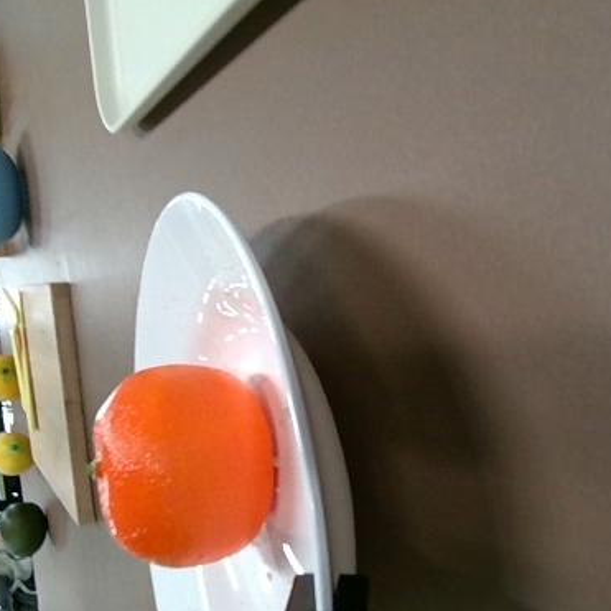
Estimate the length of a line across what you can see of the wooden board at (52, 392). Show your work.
True size ≈ 23.2 cm
Edge pixels: (41, 286), (66, 509)
Apparent size = √((66 - 41)² + (509 - 286)²) = 224 px
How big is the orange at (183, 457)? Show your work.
True size ≈ 6.3 cm
Edge pixels: (180, 366), (188, 565)
Apparent size = √((188 - 180)² + (565 - 366)²) = 199 px
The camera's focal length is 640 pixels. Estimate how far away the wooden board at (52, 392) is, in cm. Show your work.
Depth = focal length × true size / apparent size = 640 × 23.2 / 224 = 66.3 cm
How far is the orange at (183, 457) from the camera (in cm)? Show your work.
Depth = focal length × true size / apparent size = 640 × 6.3 / 199 = 20.3 cm
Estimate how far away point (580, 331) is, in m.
0.136
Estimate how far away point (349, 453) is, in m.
0.216
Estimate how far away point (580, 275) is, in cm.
13.4
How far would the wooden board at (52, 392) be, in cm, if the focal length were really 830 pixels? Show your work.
Depth = focal length × true size / apparent size = 830 × 23.2 / 224 = 86.0 cm
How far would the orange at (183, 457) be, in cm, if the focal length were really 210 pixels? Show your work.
Depth = focal length × true size / apparent size = 210 × 6.3 / 199 = 6.6 cm
